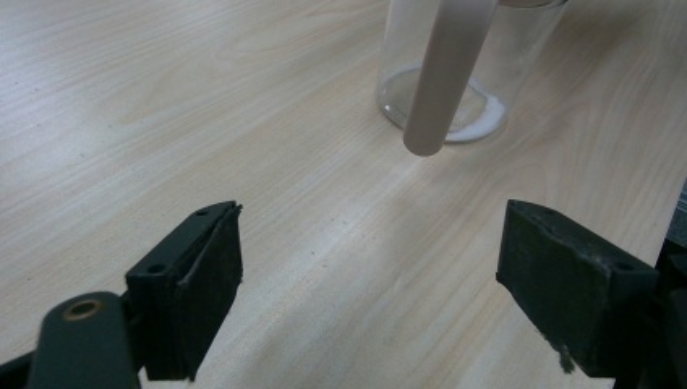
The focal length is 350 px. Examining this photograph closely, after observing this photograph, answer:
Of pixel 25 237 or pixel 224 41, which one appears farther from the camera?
pixel 224 41

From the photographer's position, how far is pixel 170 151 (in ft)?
0.58

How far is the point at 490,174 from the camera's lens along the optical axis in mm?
184

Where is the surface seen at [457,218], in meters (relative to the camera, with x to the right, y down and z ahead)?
(0.054, 0.011, 0.166)

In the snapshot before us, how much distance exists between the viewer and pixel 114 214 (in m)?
0.15

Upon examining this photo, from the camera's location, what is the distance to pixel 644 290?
0.06 m

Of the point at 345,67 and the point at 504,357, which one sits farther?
the point at 345,67

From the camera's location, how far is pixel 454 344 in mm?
131

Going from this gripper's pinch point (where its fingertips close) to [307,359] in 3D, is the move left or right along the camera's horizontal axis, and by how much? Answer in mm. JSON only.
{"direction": "left", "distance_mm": 22}

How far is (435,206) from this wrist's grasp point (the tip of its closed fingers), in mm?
65

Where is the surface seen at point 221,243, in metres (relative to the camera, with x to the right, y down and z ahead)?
(-0.029, 0.012, 0.084)

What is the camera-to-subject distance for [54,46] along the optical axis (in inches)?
8.82

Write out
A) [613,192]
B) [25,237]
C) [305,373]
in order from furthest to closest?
[613,192], [25,237], [305,373]

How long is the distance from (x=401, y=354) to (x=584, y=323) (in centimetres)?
7.3

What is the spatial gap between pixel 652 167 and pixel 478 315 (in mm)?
147

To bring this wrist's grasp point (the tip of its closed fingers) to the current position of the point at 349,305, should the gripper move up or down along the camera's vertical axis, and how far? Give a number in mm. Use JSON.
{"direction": "down", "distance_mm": 36}

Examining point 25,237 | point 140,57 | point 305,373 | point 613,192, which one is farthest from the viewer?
point 140,57

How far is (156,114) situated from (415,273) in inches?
6.33

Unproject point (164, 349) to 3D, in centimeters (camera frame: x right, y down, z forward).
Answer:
(-3.4, 2.9, 6.6)

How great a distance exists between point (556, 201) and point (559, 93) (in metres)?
0.10

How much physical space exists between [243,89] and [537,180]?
0.17 meters

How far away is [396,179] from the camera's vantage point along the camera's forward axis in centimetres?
17.8

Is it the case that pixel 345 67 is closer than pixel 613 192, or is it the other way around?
pixel 613 192

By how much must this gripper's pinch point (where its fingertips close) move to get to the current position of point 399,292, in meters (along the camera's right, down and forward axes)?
(0.013, 0.032, 0.028)

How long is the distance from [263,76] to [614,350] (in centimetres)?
21.2

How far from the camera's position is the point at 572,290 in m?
0.07

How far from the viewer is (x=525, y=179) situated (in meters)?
0.18
